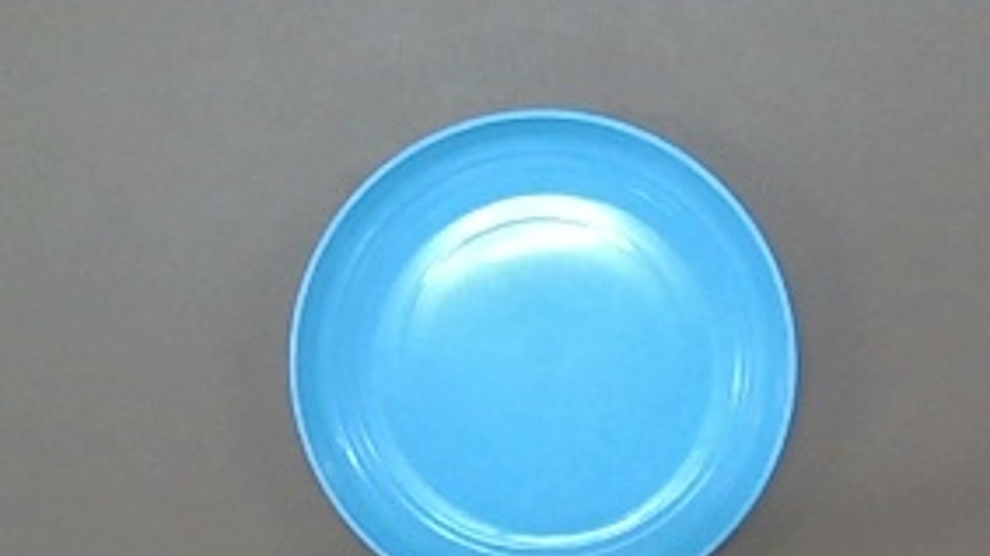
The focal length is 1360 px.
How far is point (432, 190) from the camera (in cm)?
53.1
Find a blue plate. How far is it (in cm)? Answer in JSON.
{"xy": [540, 358], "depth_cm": 54.7}
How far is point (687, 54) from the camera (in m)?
0.536
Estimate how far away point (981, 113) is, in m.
0.542
